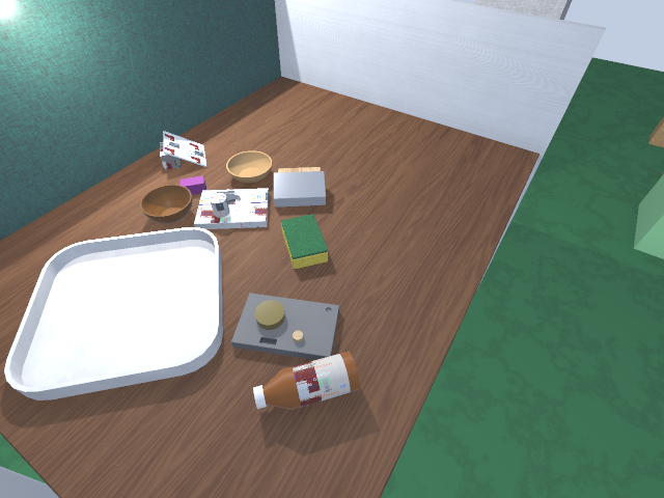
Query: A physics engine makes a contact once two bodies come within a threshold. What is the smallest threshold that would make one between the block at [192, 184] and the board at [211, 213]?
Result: 0.4 in
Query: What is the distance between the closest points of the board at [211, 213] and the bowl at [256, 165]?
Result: 0.7 in
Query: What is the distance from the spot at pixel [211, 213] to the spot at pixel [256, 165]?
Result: 7.9 in
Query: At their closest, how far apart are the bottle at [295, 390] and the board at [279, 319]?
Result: 0.3 in
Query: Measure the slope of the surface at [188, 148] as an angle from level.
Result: 34 deg
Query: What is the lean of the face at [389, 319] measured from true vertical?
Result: 90 deg
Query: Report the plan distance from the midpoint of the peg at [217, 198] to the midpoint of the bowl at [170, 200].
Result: 4.4 in
